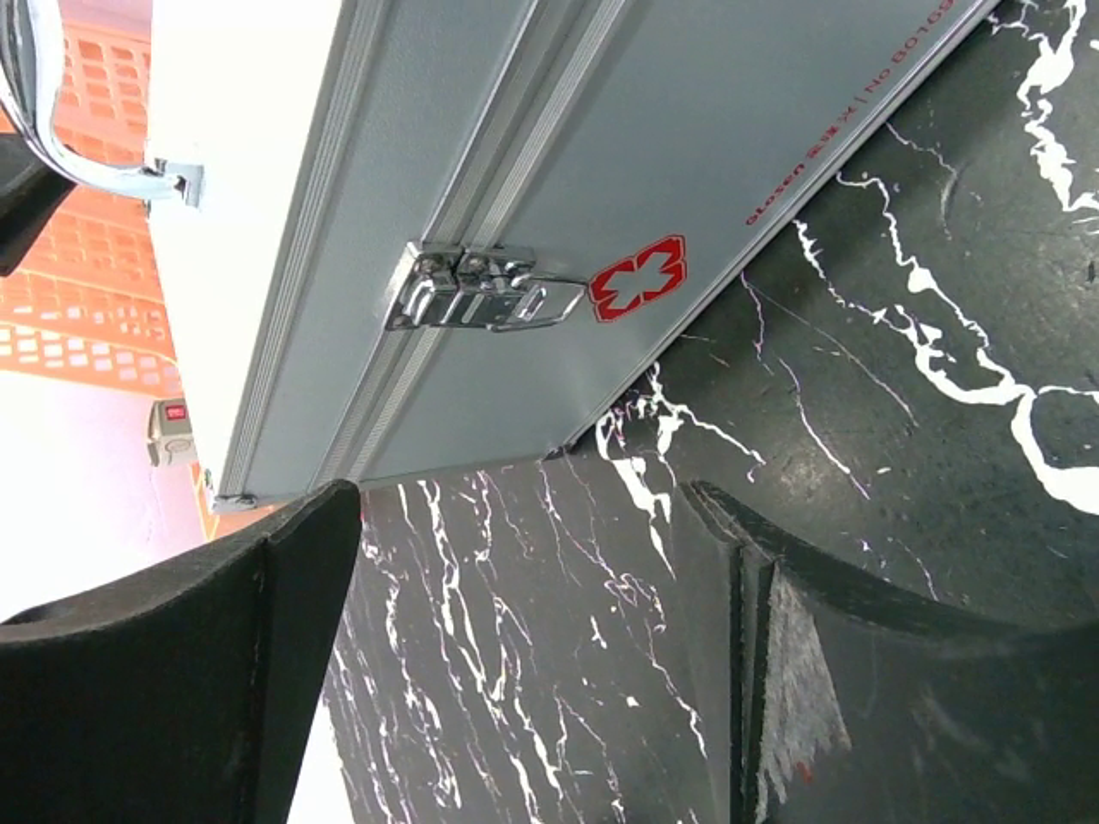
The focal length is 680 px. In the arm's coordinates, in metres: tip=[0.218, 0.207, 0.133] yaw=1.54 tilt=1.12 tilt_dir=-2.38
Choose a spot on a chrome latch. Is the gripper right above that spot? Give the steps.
Chrome latch: at (455, 287)
Where the gripper would land: (830, 427)
Offset right in the picture ~ -0.032 m
Offset up in the picture ~ 0.044 m
Picture right, in the arm's axes = (cos(yaw), sin(yaw)) = (cos(1.54), sin(1.54)) = (0.031, 1.000)
Picture up, in the arm's axes = (-sin(yaw), cos(yaw)) = (-1.000, 0.031)
Move = offset right * picture right + offset up * picture up = -0.032 * (0.031, 1.000) + 0.044 * (-1.000, 0.031) = (-0.045, -0.031) m
Goal = tip + move = (0.218, 0.207) + (-0.045, -0.031) = (0.173, 0.176) m
Distance to move = sqrt((-0.045)**2 + (-0.031)**2) = 0.055 m
Lined up (within 0.02 m)? 0.055 >= 0.02, so no
